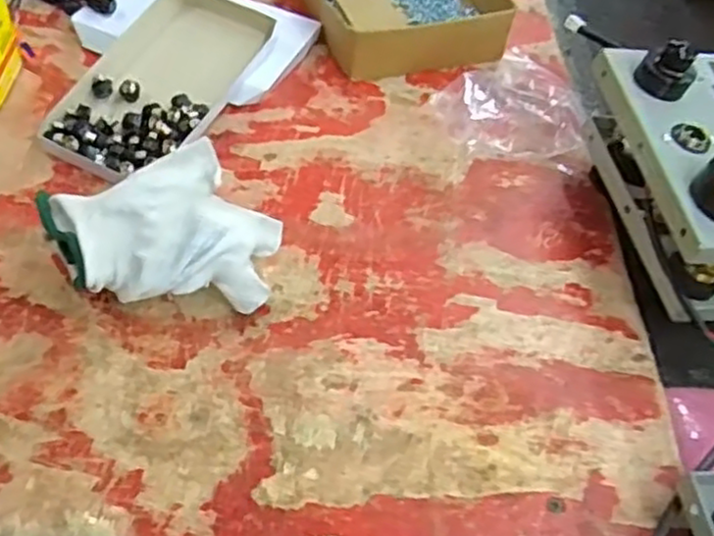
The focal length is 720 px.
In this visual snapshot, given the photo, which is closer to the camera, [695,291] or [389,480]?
[389,480]

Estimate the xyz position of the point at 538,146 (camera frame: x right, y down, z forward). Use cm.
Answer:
(12.3, -8.3, 50.2)

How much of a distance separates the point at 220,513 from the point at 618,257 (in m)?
0.281

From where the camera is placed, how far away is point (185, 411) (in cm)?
36.8

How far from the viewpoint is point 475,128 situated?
50.7cm

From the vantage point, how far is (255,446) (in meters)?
0.361

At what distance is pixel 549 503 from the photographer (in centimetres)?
35.9

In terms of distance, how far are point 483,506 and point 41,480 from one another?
0.212 metres

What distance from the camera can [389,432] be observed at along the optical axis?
373 millimetres

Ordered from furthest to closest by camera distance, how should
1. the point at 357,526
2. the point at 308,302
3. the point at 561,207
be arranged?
the point at 561,207, the point at 308,302, the point at 357,526

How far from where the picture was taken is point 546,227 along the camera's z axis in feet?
1.534

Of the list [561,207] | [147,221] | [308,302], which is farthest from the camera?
[561,207]

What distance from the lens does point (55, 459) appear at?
13.56 inches

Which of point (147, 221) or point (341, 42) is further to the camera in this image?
point (341, 42)

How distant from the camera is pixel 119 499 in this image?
336mm

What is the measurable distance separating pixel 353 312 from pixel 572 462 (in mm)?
139

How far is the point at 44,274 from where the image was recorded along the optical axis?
1.353 feet

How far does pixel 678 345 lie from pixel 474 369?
12.6 cm

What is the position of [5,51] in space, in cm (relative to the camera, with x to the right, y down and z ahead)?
(-24.4, -15.0, 48.5)

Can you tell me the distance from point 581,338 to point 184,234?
0.751 feet

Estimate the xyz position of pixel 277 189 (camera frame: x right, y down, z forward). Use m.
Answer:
(-0.053, -0.051, 0.468)

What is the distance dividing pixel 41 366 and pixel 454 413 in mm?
220

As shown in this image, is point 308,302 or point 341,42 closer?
point 308,302
